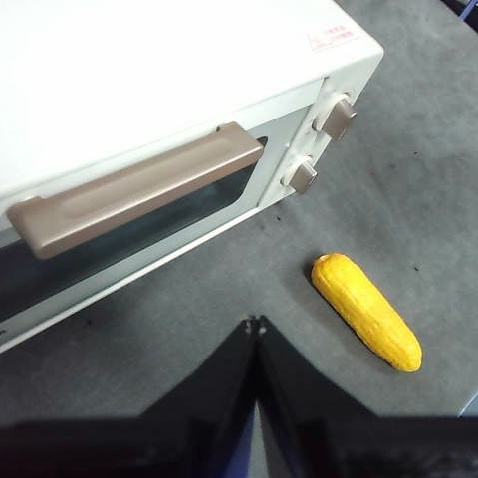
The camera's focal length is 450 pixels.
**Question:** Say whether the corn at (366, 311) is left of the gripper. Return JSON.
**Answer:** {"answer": false}

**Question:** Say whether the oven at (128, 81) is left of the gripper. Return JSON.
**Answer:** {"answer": true}

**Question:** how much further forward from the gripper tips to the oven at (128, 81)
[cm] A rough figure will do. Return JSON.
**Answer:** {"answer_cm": 16}

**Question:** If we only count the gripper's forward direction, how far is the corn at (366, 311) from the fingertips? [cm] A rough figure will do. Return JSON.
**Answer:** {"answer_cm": 27}

